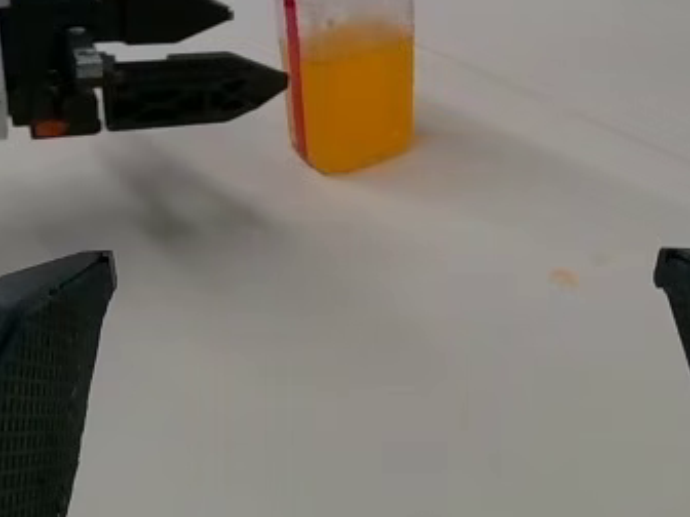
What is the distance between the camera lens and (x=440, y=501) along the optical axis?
0.777 ft

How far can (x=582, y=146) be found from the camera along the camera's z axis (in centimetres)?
39.6

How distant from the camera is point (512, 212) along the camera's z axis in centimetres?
35.5

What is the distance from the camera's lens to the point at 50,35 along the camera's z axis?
296 mm

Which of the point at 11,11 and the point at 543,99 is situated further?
the point at 543,99

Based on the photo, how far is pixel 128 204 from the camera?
37.3 centimetres

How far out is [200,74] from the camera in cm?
31.2

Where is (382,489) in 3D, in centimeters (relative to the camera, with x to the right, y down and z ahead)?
(1.1, 6.7, 24.1)

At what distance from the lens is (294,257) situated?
335 mm

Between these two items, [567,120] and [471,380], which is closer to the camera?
[471,380]

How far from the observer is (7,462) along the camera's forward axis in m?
0.070

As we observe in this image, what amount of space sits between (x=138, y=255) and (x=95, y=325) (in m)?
0.251

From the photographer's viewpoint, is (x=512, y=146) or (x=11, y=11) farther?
(x=512, y=146)

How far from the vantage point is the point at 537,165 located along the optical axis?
15.14 inches

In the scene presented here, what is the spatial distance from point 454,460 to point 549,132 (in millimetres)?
215

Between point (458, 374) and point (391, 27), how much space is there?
0.521 ft

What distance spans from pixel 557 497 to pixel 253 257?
0.156m

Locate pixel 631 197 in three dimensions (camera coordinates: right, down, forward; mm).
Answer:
(126, -27, 358)

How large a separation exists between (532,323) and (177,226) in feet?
0.521

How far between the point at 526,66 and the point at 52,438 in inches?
17.04

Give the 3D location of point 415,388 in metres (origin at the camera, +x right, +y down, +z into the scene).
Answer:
(0.023, 0.043, 0.273)
